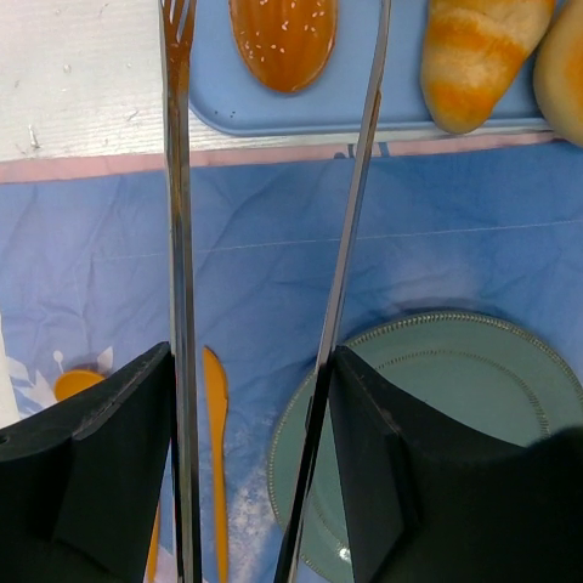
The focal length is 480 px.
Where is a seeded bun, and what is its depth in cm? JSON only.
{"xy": [281, 37], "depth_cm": 22.8}
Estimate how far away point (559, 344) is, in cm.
31.4
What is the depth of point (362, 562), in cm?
9.7
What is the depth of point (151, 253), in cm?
29.0
